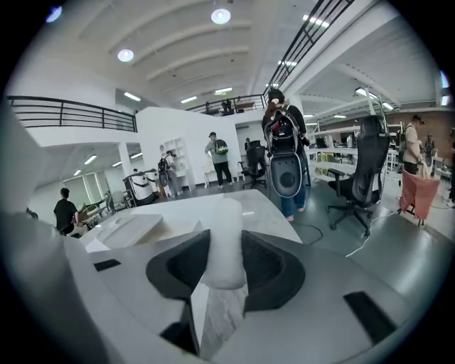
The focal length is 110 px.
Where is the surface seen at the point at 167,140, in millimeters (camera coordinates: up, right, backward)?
(1471, -2217, -3526)

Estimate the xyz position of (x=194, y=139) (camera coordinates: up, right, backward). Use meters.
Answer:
(1.419, -1.186, -3.528)

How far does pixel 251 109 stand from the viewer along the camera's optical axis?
4813 mm

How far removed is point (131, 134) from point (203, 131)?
2.979m

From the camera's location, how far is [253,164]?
2.363m

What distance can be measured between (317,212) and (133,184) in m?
4.480

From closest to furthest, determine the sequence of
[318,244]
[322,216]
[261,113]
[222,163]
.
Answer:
1. [318,244]
2. [322,216]
3. [222,163]
4. [261,113]

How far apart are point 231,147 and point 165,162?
214.3 cm

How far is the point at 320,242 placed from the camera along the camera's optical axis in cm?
76.7

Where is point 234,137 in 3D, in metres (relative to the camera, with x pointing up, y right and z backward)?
(1.474, 0.217, -3.489)

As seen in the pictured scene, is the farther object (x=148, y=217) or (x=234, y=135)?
(x=234, y=135)

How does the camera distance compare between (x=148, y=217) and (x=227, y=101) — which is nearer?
(x=148, y=217)

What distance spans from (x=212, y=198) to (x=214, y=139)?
256.0cm

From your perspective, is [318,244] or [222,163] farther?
[222,163]

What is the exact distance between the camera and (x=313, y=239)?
0.835 m

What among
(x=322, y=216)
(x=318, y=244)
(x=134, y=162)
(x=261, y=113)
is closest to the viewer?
(x=318, y=244)

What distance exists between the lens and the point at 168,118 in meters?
3.331

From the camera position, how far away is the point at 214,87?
5.722 m

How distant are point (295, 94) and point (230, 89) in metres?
5.673

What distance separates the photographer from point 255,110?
438.2 cm

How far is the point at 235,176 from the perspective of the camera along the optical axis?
12.308 feet

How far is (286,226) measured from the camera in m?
0.283

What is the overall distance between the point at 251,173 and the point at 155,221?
227.2 cm
